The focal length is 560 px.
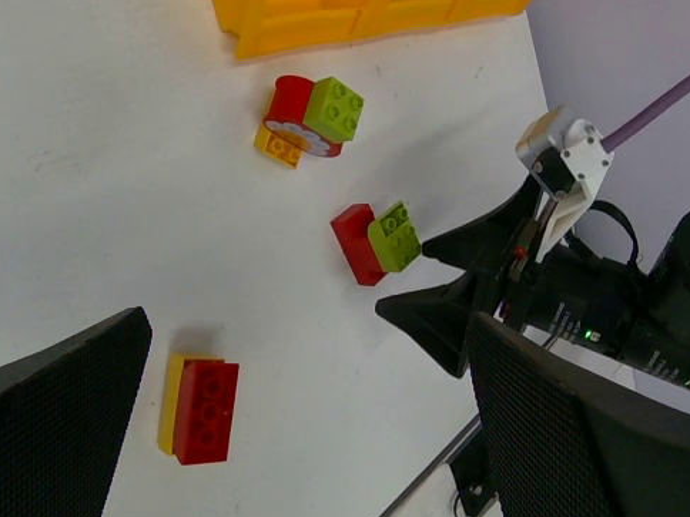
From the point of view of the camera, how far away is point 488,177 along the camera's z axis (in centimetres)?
61.0

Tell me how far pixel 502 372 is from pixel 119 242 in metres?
0.293

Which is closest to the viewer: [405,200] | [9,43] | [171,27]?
[9,43]

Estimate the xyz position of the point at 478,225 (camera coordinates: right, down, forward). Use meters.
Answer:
(0.098, -0.024, 0.417)

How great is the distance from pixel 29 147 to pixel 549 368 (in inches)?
12.50

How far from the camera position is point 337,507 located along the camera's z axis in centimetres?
47.8

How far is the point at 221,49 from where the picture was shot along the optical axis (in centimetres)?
39.4

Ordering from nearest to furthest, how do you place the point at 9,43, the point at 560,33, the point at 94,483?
the point at 94,483 < the point at 9,43 < the point at 560,33

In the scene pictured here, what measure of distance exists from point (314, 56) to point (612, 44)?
0.383 m

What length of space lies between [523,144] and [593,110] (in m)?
0.446

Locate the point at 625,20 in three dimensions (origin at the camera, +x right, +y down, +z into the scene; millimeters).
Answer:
(306, -260, 611)

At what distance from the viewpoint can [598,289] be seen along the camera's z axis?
0.334m

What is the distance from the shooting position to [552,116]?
30.2cm

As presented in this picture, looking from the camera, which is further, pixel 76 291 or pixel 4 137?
pixel 76 291

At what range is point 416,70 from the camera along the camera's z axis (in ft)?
1.740

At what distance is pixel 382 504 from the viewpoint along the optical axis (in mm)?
513

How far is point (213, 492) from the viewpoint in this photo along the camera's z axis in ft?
1.316

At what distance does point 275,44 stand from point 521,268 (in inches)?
8.95

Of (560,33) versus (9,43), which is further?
(560,33)

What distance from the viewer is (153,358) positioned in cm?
36.9

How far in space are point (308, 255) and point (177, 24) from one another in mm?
195

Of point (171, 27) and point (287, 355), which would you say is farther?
point (287, 355)

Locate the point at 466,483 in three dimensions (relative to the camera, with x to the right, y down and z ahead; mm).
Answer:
(125, 232, 579)
